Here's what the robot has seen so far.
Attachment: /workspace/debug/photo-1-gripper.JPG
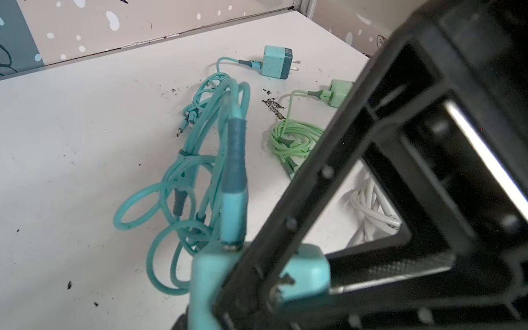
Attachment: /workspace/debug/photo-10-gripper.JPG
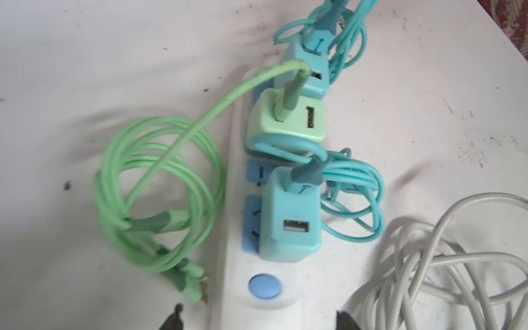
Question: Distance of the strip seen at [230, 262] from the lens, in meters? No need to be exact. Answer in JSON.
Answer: {"estimate_m": 0.16}

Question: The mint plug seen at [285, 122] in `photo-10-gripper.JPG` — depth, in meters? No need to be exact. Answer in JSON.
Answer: {"estimate_m": 0.16}

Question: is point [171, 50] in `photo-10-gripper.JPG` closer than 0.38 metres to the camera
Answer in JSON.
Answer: {"estimate": true}

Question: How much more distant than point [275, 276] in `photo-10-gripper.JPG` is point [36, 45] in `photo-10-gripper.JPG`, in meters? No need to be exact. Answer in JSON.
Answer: {"estimate_m": 0.04}

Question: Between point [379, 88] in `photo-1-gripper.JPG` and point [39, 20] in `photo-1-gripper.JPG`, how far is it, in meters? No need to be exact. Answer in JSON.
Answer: {"estimate_m": 0.50}

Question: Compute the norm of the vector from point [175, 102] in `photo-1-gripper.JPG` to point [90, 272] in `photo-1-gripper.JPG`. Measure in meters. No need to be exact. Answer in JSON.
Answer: {"estimate_m": 0.23}

